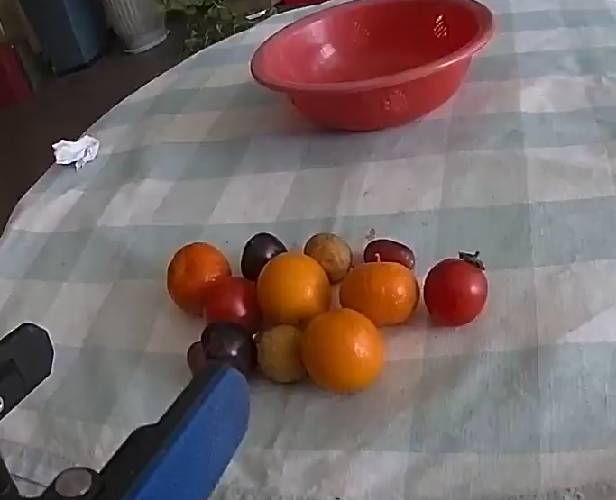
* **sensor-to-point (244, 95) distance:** 52.5 cm.
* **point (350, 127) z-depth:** 40.3 cm.
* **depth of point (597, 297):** 24.2 cm.
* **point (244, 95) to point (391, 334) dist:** 33.5 cm.
